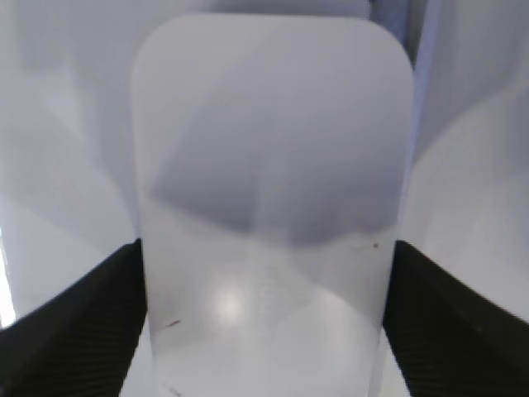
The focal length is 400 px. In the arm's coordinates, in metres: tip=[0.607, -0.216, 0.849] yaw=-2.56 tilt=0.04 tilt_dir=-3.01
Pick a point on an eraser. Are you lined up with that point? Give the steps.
Eraser: pixel (273, 182)
Spot straight below the gripper: (262, 268)
Offset right in the picture ≈ 0.001 m
Offset up in the picture ≈ 0.035 m
Picture right, in the arm's axes = (cos(yaw), sin(yaw)) = (cos(-2.56), sin(-2.56)) = (-0.836, -0.549)
Picture up, in the arm's axes = (-sin(yaw), cos(yaw)) = (0.549, -0.836)
Move = offset right × picture right + offset up × picture up = 0.001 × (-0.836, -0.549) + 0.035 × (0.549, -0.836) = (0.018, -0.030) m
New position = tip + move = (0.607, -0.216) + (0.018, -0.030) = (0.625, -0.246) m
Distance to move = √(0.018² + (-0.030)²) = 0.035 m
Lined up (within 0.02 m)? 0.035 ≥ 0.02, so no
